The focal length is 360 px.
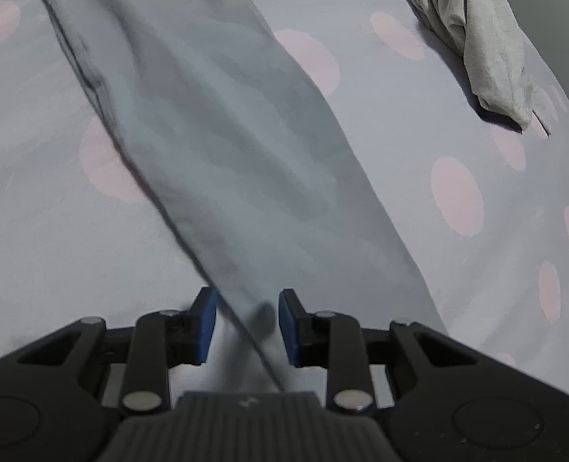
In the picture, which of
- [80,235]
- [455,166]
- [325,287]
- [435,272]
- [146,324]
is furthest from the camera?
[455,166]

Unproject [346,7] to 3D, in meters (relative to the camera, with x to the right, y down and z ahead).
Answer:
(0.068, -0.228, 0.317)

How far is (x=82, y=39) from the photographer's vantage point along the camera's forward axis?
0.193m

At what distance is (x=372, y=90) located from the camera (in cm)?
28.4

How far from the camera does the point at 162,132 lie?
19.5cm

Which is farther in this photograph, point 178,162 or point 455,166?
point 455,166

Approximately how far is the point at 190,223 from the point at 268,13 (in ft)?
0.667

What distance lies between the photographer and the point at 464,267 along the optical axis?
0.267 metres

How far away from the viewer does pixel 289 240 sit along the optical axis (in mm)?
206

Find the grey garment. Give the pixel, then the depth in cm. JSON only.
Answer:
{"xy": [206, 105], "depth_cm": 21.1}

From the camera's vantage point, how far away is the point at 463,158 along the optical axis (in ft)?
1.014

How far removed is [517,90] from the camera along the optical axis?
358mm

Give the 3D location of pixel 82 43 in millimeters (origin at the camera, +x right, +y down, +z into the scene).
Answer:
(-134, -126, 192)

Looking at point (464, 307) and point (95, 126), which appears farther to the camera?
point (464, 307)

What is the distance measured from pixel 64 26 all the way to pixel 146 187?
14.5cm

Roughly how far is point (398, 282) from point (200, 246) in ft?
0.417

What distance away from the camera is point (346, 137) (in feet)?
0.832

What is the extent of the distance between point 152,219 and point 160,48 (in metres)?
0.120
